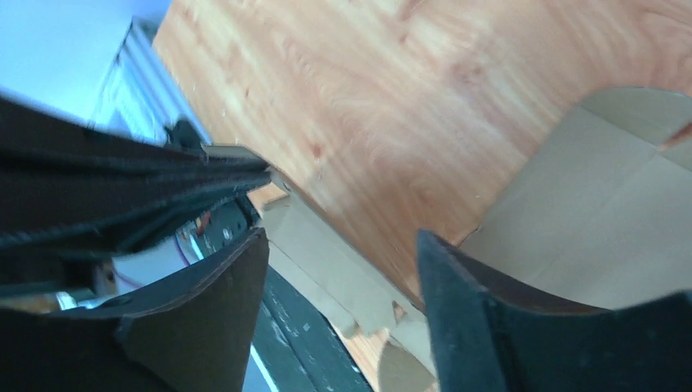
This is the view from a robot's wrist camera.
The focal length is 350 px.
Depth to the spot at pixel column 630, row 283, please. (Unit: inches) Return JSON.
Answer:
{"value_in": 9.7}
Depth to the spot at pixel column 455, row 160, please. (Unit: inches) Return JSON.
Answer:
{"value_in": 12.1}
Depth to the spot at pixel column 49, row 147, please. (Unit: inches) Return JSON.
Answer:
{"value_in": 4.6}
Depth to the spot at pixel column 105, row 307, please. (Unit: inches) Return JSON.
Answer:
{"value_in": 2.7}
Depth to the spot at pixel column 339, row 150, please. (Unit: inches) Return JSON.
Answer:
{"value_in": 14.6}
Depth to the spot at pixel column 557, row 257, please. (Unit: inches) Return JSON.
Answer:
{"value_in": 10.6}
Could you estimate how far the spot at pixel column 555, row 228 is from the camera (inches)? Return JSON.
Answer:
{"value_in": 10.6}
